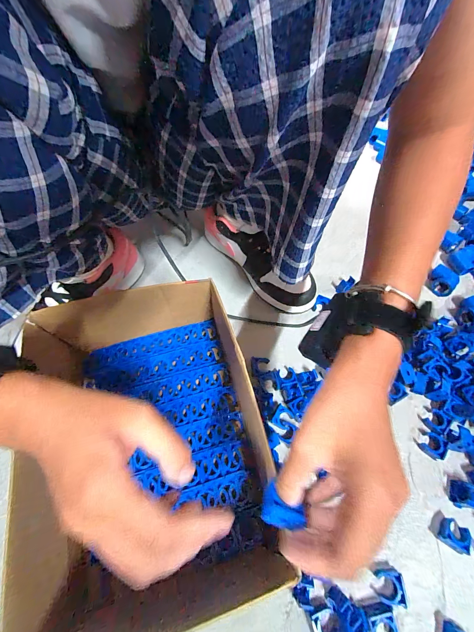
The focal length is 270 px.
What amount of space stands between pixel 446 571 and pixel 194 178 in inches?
20.81

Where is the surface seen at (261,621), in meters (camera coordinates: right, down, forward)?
(0.026, 0.323, 0.289)

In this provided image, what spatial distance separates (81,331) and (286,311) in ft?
0.99

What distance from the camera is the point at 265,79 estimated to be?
15.4cm

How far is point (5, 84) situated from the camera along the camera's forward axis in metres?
0.12

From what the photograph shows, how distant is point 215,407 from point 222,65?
13.48 inches

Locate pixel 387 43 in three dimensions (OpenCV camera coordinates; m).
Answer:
(0.070, -0.127, 0.128)

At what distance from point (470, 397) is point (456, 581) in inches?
8.14

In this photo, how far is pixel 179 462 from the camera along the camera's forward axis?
173 millimetres

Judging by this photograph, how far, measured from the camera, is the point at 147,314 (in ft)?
1.24

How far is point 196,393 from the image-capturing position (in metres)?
0.38

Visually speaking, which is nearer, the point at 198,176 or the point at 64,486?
the point at 64,486

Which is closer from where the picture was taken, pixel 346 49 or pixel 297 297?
pixel 346 49

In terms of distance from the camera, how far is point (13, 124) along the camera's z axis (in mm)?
139

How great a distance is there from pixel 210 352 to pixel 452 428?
33.8cm

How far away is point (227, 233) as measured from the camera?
424 millimetres

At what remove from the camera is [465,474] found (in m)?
0.34

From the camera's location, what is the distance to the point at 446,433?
36.1 centimetres

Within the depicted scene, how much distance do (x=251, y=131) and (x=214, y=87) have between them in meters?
0.03

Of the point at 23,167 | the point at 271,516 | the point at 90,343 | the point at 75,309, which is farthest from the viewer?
the point at 90,343

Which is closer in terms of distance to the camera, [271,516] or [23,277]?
[271,516]

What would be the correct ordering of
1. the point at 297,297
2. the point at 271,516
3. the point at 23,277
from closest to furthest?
1. the point at 271,516
2. the point at 23,277
3. the point at 297,297

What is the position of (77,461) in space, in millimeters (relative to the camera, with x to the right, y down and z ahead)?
(-89, 81, 152)
